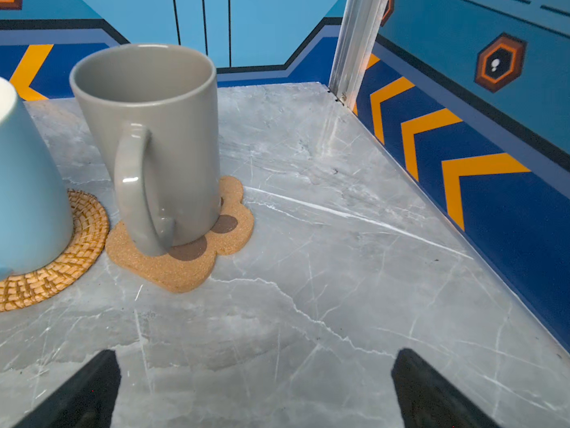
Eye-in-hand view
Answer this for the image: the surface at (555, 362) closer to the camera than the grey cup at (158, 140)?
No
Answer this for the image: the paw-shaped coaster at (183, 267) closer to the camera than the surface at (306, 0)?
Yes
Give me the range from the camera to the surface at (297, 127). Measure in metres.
Roughly 0.357 m from the viewpoint.
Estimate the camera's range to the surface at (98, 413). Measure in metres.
It's about 0.080 m away.
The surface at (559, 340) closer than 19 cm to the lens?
No
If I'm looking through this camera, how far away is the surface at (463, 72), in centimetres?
It's 31.3 cm away.
